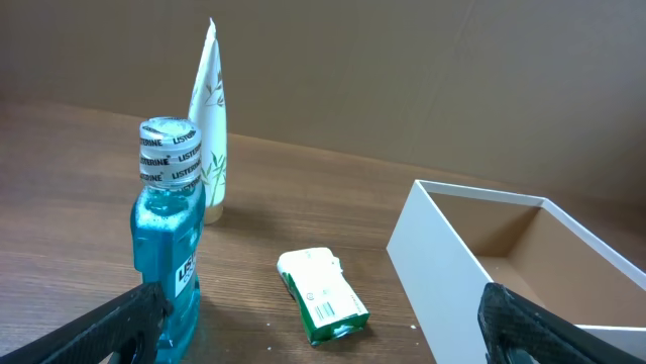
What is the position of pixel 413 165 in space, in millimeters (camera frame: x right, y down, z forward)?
(181, -35, 665)

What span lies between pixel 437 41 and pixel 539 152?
0.338 m

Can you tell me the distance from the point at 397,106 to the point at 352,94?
0.283 feet

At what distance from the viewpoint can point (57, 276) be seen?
0.276 meters

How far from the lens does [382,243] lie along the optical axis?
0.421 m

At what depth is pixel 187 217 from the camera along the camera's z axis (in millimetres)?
181

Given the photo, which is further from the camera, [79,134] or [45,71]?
[45,71]

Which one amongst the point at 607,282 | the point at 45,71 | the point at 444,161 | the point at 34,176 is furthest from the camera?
the point at 444,161

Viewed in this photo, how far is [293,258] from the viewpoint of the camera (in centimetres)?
31.8

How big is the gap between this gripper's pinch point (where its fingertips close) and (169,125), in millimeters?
133

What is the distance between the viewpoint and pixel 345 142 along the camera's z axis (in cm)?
62.6

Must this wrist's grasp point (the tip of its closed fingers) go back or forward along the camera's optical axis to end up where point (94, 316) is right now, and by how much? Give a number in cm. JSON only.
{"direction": "back", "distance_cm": 2.4}

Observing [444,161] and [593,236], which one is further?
[444,161]

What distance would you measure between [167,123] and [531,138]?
692 millimetres

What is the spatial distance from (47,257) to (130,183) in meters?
0.135

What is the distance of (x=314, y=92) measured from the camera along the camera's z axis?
0.568 metres

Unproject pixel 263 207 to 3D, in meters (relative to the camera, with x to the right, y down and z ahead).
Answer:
(-0.078, 0.033, 0.428)

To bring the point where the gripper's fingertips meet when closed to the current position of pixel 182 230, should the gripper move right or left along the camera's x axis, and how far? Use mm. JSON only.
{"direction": "left", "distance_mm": 76}

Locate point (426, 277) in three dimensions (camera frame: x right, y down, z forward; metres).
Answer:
(0.099, 0.092, 0.316)

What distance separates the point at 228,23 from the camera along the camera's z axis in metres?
0.499

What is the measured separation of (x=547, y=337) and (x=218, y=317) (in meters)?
0.264

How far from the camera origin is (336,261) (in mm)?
323

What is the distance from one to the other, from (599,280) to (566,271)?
0.115 ft

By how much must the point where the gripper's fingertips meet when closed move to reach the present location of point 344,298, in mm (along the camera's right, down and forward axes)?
(19, 68, 192)

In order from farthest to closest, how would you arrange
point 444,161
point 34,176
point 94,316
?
1. point 444,161
2. point 34,176
3. point 94,316

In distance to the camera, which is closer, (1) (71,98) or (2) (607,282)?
(2) (607,282)

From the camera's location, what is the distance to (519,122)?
2.068 ft
